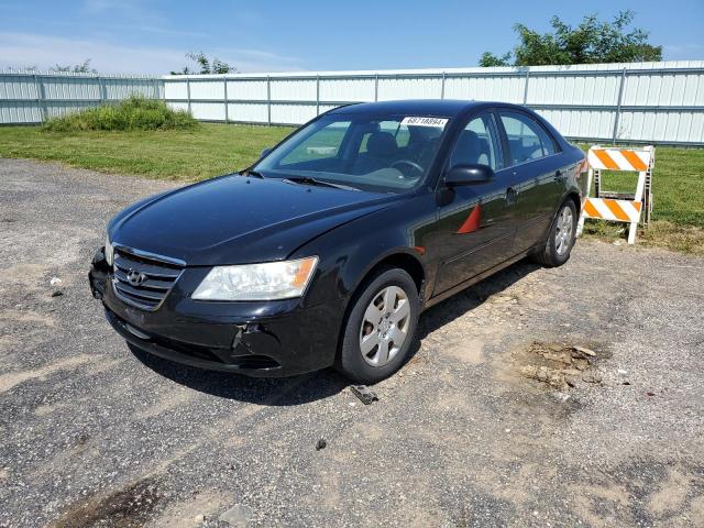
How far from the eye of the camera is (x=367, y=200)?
11.5ft

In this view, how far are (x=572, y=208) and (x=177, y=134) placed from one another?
1882cm

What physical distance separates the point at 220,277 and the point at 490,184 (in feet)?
7.64

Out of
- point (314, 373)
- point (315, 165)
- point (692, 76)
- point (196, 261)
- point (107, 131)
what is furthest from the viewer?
point (107, 131)

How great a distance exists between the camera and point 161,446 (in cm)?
286

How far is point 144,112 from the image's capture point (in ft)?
76.5

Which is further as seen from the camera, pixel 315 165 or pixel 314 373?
pixel 315 165

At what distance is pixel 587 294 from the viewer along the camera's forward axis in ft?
17.1

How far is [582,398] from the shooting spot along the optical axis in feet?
11.1

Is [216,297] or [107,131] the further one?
[107,131]

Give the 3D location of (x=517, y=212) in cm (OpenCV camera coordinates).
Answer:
(136, -42, 470)

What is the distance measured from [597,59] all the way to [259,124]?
18.1 metres

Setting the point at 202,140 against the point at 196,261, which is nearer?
the point at 196,261

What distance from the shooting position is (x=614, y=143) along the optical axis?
754 inches

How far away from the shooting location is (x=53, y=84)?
1024 inches

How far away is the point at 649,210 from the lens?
7488mm

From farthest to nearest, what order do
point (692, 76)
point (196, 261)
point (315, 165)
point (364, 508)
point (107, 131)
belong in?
point (107, 131)
point (692, 76)
point (315, 165)
point (196, 261)
point (364, 508)

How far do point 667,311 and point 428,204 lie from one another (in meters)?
2.55

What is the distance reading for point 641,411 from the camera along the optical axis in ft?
10.6

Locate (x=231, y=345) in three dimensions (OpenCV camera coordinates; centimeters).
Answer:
(-59, 40, 283)

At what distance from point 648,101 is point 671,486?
1875 centimetres

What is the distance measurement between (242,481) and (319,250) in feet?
3.81

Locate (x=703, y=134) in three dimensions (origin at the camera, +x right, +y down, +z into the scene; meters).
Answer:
(10.83, -3.98, 17.69)
